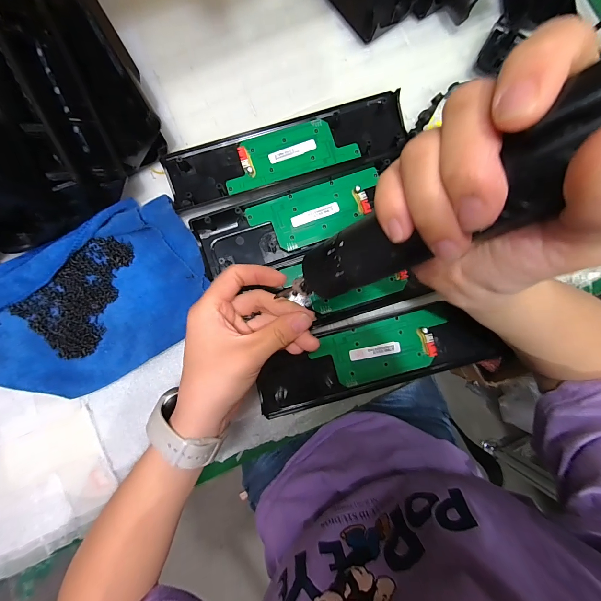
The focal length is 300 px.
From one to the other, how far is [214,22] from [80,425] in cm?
44.3

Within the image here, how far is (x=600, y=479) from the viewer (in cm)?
20.3

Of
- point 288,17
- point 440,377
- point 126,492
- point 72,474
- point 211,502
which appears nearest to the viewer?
point 126,492

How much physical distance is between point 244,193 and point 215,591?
3.887 ft

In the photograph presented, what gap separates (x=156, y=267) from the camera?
29.9 centimetres

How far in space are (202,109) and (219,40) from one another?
0.09m

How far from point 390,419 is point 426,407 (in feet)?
0.30

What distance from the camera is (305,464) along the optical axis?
1.346 feet

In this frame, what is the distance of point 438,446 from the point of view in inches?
15.84

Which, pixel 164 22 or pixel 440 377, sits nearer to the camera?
pixel 164 22

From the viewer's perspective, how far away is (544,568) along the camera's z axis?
0.628ft

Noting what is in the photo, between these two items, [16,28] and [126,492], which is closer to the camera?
[126,492]

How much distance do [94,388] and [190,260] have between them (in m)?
0.15

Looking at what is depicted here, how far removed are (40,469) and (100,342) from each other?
128 millimetres

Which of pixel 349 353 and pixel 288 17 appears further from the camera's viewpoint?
pixel 288 17

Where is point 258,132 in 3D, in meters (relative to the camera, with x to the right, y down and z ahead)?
(-0.044, -0.175, 0.313)

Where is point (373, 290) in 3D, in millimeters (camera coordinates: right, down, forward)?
(70, -10, 293)

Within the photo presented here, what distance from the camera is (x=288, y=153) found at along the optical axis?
0.30 m

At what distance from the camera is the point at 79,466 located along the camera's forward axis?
285mm

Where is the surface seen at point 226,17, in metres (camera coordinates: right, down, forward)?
(-0.081, -0.312, 0.332)

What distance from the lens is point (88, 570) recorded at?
238 mm

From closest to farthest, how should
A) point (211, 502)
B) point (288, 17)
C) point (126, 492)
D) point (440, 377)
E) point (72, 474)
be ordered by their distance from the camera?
point (126, 492)
point (72, 474)
point (288, 17)
point (211, 502)
point (440, 377)

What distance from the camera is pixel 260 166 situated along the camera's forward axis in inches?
11.96
